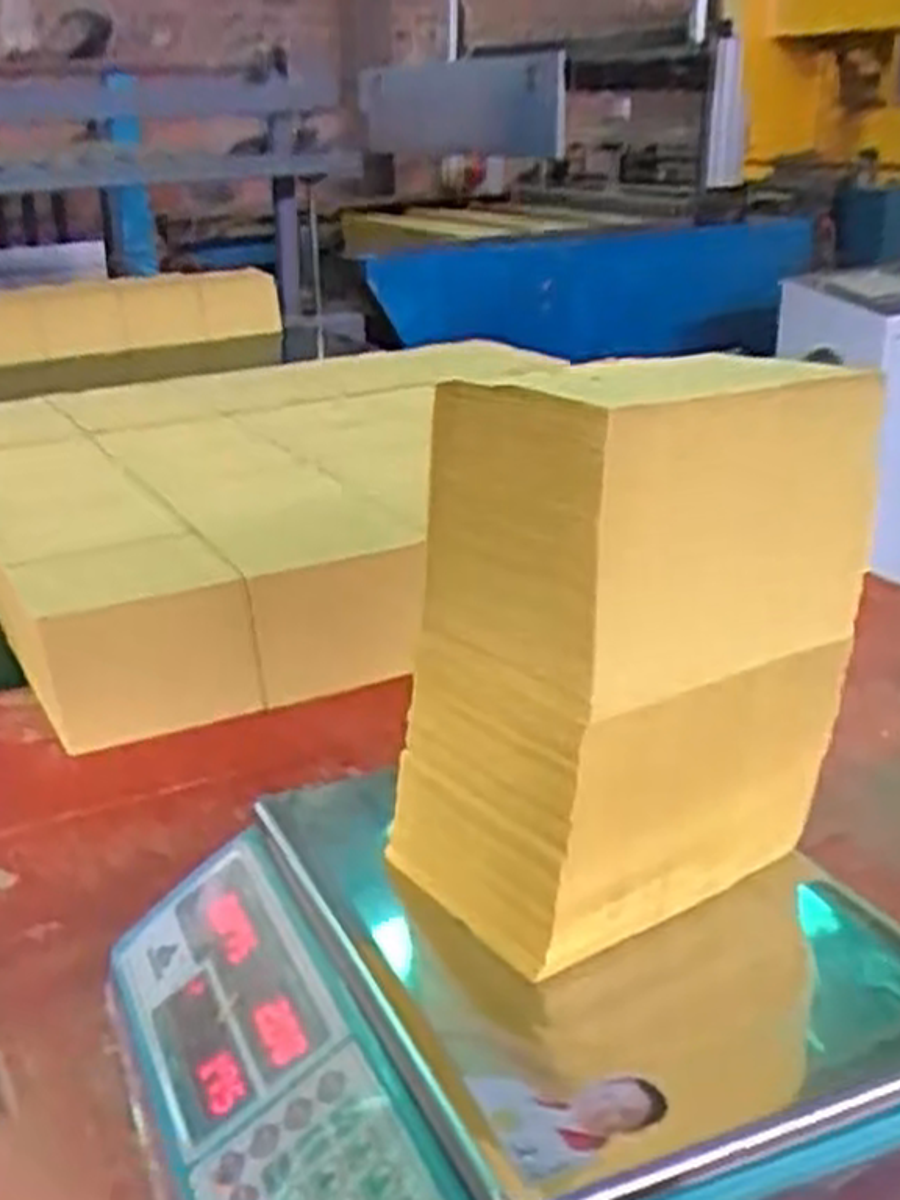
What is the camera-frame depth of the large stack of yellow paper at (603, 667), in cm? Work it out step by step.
Opposite edges: (572, 363), (572, 967)
True size across the line of sight: about 27.7 cm
Size in pixels = 967 - 363 = 604 px
Focal length: about 1210 px
Depth = focal length * true size / size in pixels = 1210 * 27.7 / 604 = 55.5 cm
